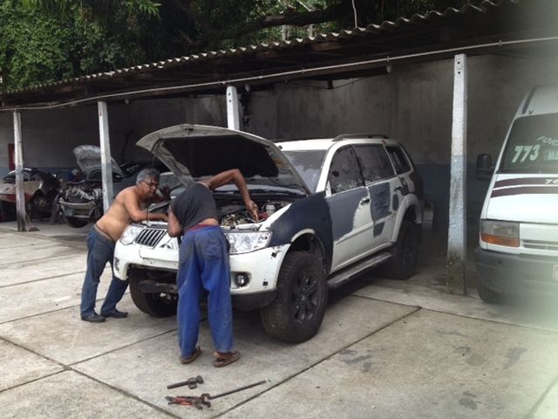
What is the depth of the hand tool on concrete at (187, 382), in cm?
381.8
